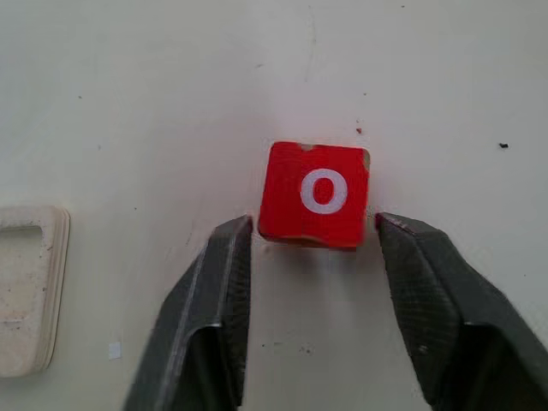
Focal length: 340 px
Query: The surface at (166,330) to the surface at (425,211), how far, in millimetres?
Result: Just about 83 millimetres.
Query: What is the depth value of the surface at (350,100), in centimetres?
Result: Its depth is about 12.1 centimetres.
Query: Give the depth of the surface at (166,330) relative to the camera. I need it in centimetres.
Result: It's 6.3 centimetres away.
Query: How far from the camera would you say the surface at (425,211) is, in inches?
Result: Approximately 4.1 inches.
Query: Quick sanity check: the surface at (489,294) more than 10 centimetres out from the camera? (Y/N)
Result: N
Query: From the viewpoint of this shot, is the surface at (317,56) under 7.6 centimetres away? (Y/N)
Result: N
